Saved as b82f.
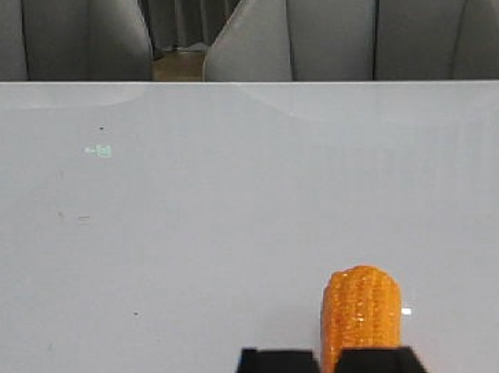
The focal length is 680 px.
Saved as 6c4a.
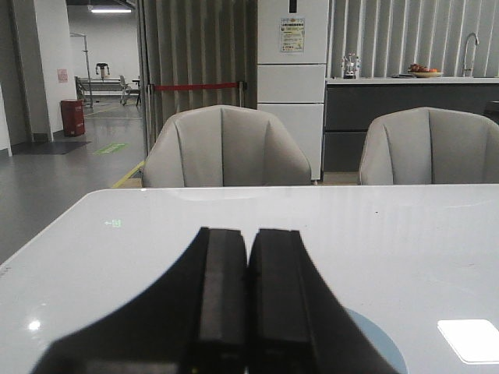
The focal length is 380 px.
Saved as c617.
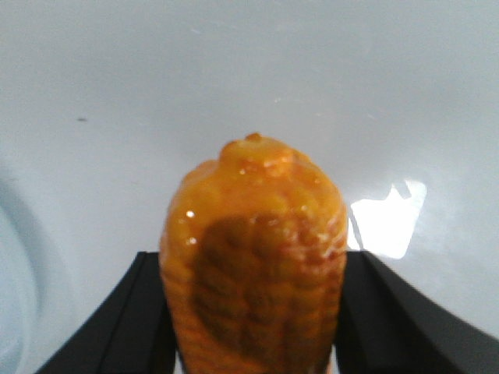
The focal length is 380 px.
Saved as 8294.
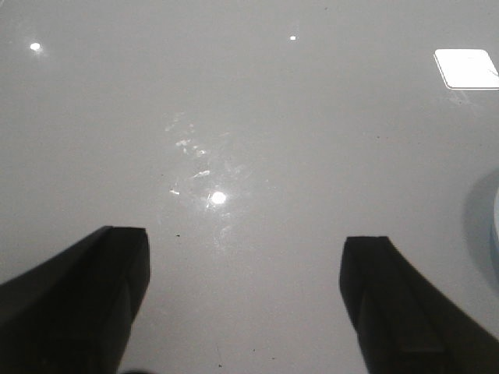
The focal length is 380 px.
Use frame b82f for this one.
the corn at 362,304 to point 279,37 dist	28.3 inches
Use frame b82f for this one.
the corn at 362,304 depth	14.2 inches
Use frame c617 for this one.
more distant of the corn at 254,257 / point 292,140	Point 292,140
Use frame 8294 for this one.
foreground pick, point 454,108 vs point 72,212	Point 72,212
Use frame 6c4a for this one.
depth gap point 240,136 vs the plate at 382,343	31.2 inches
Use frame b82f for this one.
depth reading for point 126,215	22.6 inches
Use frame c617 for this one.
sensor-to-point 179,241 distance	3.3 inches
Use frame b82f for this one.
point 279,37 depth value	40.2 inches
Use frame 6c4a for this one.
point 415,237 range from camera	25.0 inches
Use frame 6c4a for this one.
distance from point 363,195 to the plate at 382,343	19.5 inches
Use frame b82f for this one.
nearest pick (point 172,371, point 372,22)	Point 172,371
